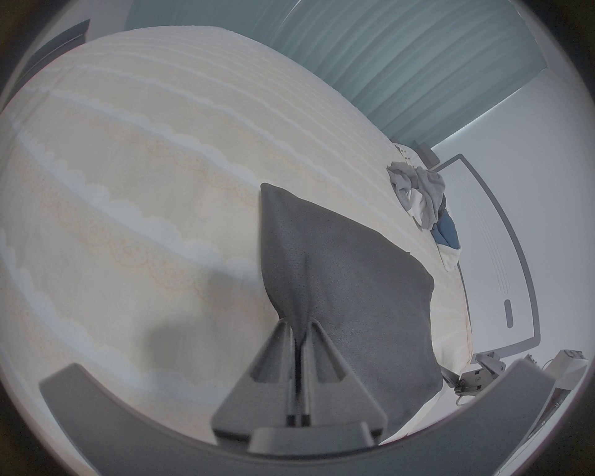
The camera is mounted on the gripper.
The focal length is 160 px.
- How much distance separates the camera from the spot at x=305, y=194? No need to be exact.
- 16 cm
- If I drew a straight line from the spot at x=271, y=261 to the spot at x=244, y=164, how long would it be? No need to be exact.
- 9 cm
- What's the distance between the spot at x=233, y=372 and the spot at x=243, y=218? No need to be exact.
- 10 cm
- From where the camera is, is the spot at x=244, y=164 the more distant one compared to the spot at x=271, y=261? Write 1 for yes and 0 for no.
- 1
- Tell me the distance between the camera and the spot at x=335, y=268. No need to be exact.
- 14 cm
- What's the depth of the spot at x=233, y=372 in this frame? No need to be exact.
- 7 cm
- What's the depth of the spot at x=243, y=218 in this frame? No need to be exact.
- 11 cm
